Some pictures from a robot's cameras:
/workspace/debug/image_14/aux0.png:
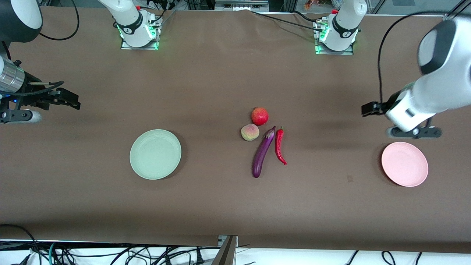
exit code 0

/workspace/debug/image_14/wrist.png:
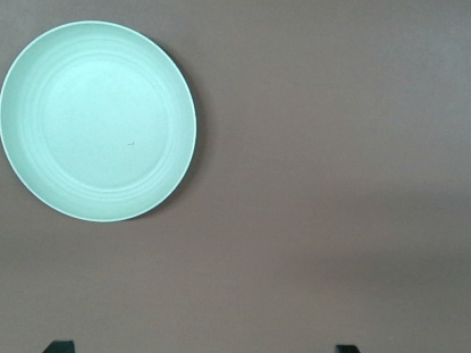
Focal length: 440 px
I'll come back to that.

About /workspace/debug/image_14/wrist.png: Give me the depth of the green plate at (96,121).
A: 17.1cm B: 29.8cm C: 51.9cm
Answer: C
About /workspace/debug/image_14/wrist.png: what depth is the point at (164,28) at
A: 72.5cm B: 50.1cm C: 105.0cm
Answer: B
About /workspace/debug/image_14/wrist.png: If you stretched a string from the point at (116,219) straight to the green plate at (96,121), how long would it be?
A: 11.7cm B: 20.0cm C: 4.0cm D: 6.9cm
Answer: A
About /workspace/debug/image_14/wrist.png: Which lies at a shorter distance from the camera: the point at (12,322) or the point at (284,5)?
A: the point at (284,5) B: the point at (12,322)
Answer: A
